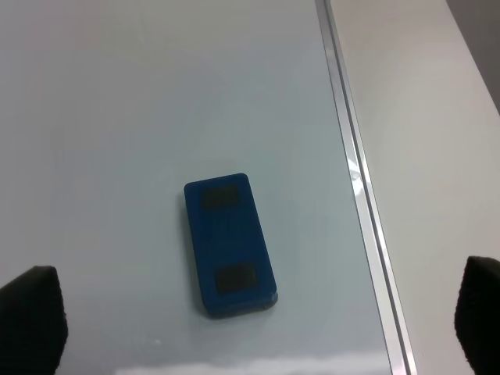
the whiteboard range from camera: 473 millimeters
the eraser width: 54 millimeters
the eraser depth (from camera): 361 millimeters
